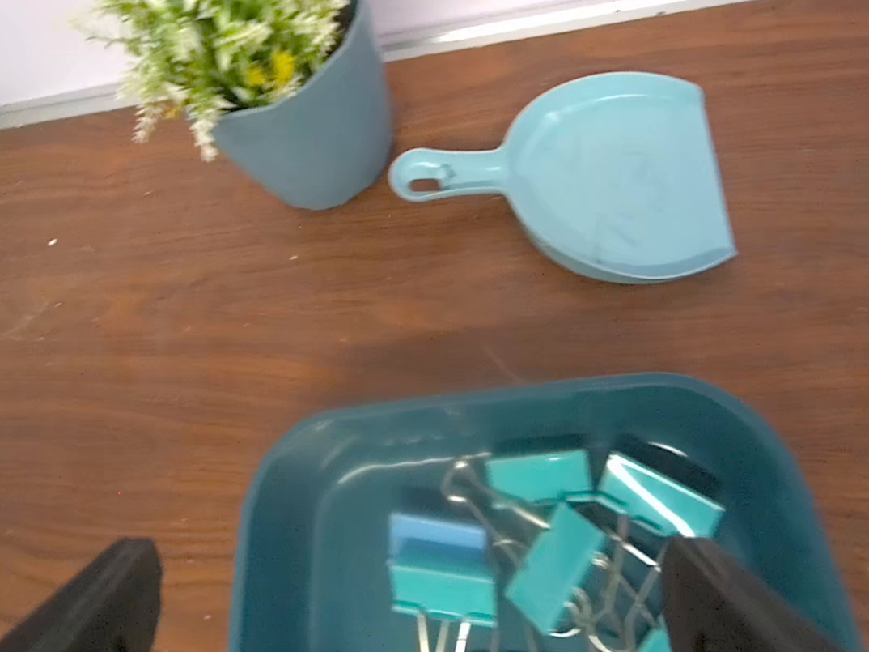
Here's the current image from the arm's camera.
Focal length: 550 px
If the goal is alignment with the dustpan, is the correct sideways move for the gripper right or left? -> Right
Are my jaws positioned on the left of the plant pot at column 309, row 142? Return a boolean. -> False
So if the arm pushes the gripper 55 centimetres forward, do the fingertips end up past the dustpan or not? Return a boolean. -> True
